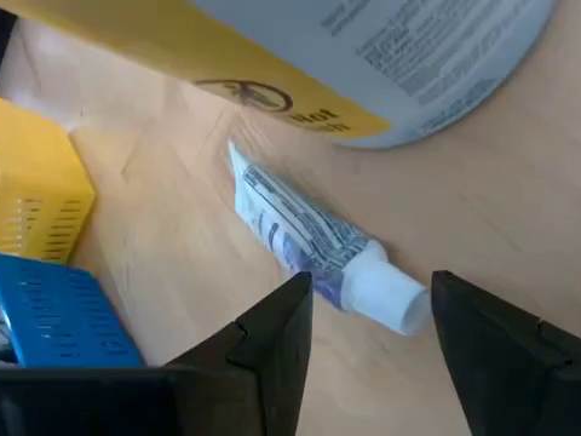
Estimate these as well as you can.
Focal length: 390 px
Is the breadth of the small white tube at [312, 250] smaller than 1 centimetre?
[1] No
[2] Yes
[1]

